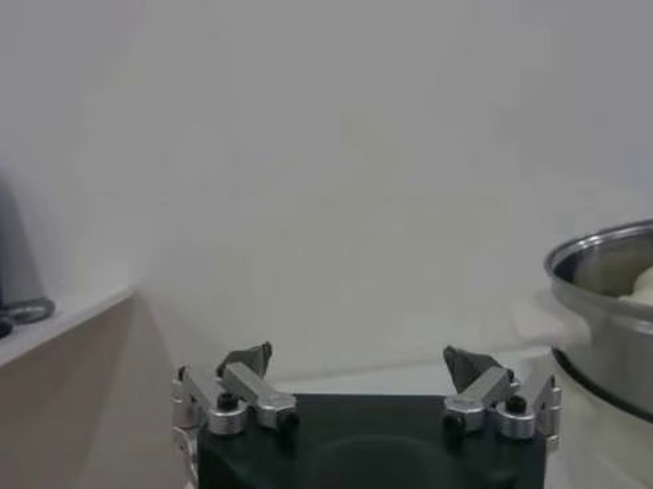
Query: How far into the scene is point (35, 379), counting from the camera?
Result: 83 centimetres
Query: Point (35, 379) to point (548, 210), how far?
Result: 95 centimetres
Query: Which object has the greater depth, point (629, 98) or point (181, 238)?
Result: point (181, 238)
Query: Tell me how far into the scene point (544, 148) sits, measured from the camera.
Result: 62 centimetres
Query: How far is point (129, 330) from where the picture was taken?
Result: 78 centimetres
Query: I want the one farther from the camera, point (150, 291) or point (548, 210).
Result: point (150, 291)
